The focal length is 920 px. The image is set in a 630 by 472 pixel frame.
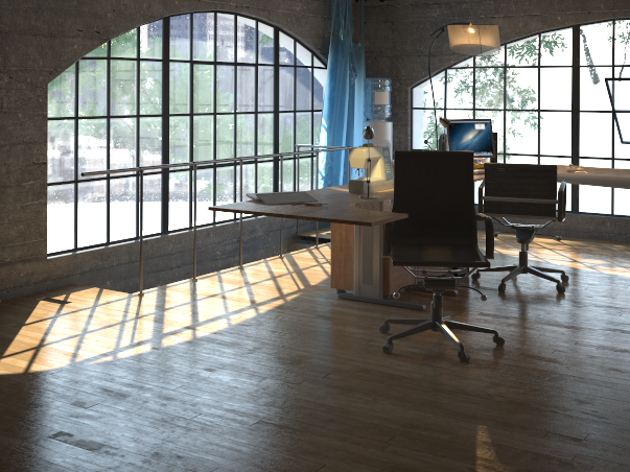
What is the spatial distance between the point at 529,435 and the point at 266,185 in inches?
1382

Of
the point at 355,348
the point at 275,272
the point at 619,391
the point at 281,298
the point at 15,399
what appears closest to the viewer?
the point at 15,399

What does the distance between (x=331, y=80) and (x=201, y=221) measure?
20.3 m

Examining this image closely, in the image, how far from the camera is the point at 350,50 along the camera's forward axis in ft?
29.5

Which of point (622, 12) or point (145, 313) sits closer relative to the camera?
point (145, 313)

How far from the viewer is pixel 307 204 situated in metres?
4.91

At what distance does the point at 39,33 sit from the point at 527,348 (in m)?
3.58

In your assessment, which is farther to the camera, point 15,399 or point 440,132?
point 440,132

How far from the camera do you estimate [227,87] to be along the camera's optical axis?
39.2 metres

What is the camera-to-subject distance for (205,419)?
3.91 m

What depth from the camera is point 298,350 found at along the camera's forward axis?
194 inches

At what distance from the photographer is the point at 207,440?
3692 mm

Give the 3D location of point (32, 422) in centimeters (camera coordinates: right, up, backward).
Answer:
(-114, -74, -384)

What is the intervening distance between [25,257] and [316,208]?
7.42 feet

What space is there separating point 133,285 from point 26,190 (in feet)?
4.21

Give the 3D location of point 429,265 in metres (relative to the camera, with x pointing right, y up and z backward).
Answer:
(0.58, -0.14, -4.76)

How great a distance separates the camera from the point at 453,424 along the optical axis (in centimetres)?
391

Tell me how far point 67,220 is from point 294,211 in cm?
1865

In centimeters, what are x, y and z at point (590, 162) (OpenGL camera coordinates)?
(637, 172, -2158)

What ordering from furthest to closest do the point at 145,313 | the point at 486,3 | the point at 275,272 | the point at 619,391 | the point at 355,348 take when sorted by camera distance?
the point at 486,3 → the point at 275,272 → the point at 145,313 → the point at 355,348 → the point at 619,391

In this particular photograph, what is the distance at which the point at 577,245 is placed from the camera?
27.1 ft

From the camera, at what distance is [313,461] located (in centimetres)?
352

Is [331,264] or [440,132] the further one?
[440,132]
